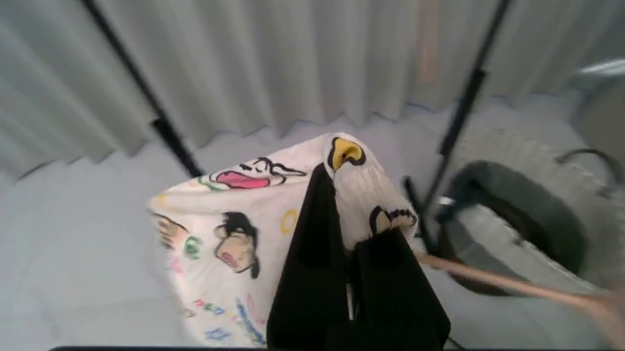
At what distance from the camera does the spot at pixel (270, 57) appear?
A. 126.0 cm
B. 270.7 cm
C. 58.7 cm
A.
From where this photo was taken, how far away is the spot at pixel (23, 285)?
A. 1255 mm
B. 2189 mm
A.
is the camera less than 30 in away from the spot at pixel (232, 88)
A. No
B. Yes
A.
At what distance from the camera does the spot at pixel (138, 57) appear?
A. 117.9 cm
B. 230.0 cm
A.
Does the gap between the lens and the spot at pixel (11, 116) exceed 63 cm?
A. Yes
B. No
A.
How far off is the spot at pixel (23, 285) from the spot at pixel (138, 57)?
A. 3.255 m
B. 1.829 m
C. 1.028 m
C.
